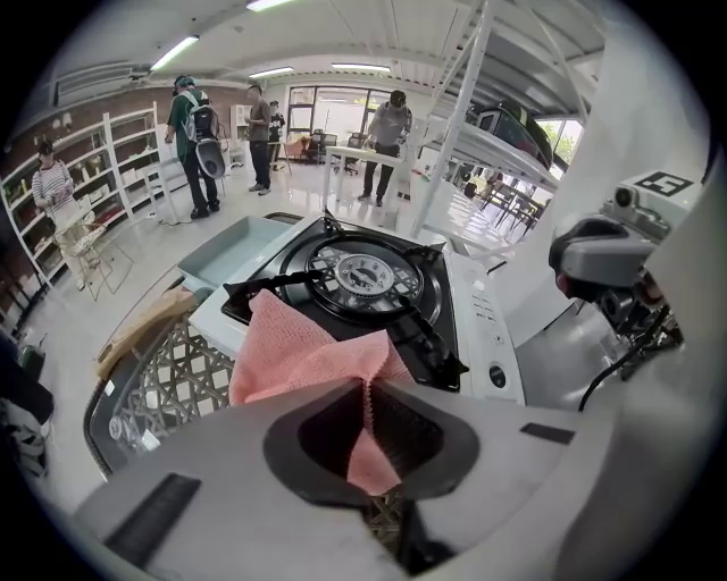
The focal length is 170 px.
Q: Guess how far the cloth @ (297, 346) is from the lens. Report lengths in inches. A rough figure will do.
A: Roughly 5 in.
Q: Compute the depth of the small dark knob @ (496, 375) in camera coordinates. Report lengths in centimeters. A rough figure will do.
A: About 13 cm from the camera.
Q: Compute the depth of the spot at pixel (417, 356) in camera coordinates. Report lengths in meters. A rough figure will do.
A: 0.13 m.
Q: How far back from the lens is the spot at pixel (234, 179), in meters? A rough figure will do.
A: Somewhere near 2.56 m.
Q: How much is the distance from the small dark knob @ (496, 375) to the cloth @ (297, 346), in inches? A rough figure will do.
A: I get 7 in.
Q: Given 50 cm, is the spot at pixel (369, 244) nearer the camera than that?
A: yes
